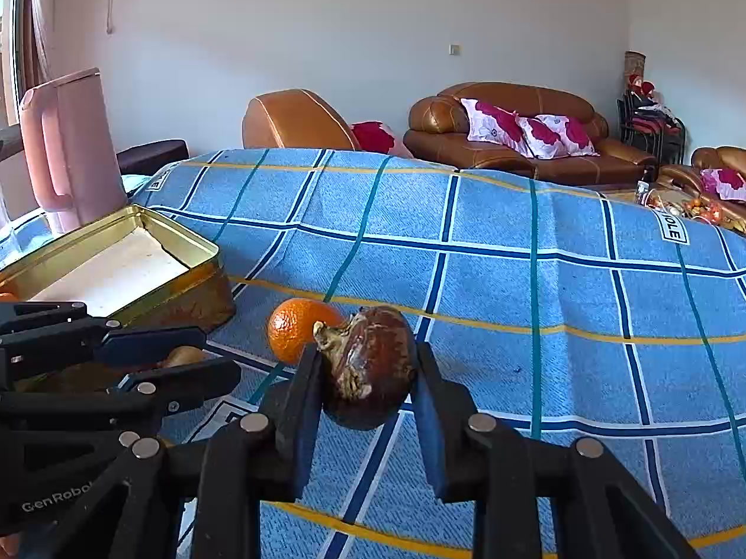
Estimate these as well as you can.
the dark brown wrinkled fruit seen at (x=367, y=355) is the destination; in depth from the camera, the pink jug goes closer
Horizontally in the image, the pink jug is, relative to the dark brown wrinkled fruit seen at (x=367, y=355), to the left.
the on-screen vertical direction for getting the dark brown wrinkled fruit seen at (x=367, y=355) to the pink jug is up
